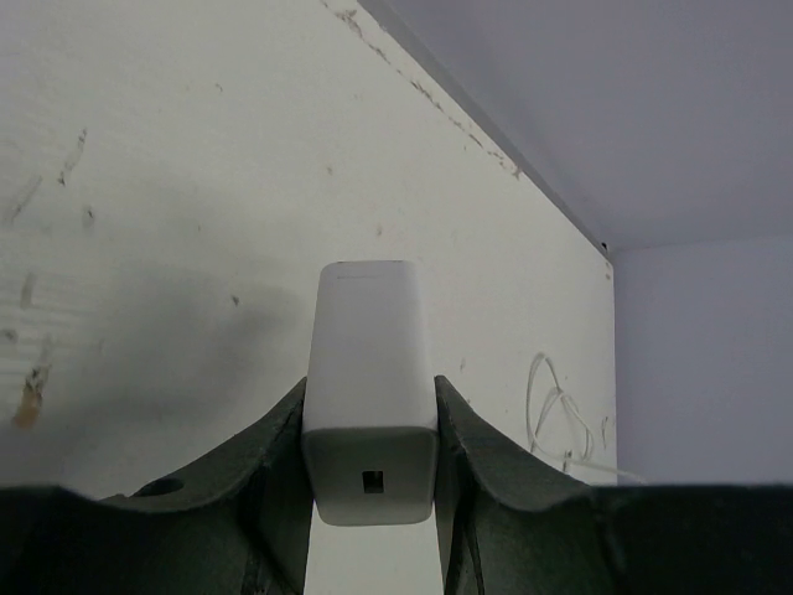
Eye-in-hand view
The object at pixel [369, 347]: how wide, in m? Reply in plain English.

To fit around the object at pixel [369, 347], the fingers should spread 0.028 m.

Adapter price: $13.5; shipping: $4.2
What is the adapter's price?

The adapter's price is $13.5.

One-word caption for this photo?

Gripping

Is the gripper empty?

No, it isn't

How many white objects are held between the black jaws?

Just one

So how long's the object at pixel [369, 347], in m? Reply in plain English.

Based on the photo, the length of the object at pixel [369, 347] is estimated at 0.070 m.

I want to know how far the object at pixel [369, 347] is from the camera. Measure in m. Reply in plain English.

The object at pixel [369, 347] appears at a camera distance of 0.115 m.

